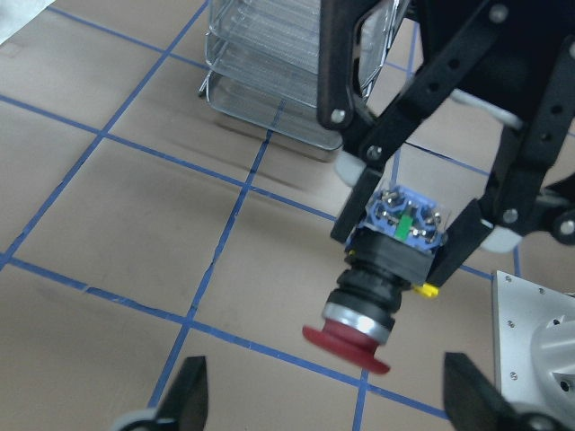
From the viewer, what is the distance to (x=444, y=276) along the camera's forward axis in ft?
0.689

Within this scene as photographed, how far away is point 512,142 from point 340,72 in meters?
0.077

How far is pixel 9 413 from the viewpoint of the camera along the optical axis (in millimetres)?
432

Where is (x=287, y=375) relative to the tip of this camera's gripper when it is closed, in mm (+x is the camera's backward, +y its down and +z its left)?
(-362, 142, 15)

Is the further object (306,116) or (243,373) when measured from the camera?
(306,116)

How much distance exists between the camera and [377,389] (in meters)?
0.539

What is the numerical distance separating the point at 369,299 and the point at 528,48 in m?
0.123

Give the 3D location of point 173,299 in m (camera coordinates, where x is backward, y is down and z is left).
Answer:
(-0.539, 0.107, 0.150)

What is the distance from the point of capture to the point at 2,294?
1.615ft

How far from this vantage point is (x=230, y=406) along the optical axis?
0.488m

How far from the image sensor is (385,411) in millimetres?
528

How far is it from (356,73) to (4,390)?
49.2 centimetres

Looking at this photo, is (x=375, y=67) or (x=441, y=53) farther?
(x=375, y=67)

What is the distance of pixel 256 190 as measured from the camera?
665 mm

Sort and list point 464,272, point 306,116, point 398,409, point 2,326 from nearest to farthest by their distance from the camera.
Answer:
1. point 2,326
2. point 398,409
3. point 464,272
4. point 306,116

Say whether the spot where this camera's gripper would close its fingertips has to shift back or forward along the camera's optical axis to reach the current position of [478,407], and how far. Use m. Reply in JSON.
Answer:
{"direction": "back", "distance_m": 0.041}

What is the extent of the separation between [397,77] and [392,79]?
18mm

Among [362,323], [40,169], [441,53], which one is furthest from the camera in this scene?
[40,169]

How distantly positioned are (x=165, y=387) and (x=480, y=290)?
0.491 meters

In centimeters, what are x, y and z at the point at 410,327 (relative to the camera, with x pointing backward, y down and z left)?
(-60.0, 15.9, -17.3)

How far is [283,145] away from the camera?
732 mm

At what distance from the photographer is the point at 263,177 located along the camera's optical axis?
0.683 meters

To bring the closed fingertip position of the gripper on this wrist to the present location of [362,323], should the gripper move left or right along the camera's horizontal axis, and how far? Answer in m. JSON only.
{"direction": "right", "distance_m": 0.022}

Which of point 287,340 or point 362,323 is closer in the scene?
point 362,323

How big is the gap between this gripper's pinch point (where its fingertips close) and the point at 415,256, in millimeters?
76

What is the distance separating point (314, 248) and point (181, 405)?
1.712 feet

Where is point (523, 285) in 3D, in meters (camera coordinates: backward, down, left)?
(-0.678, 0.112, -0.380)
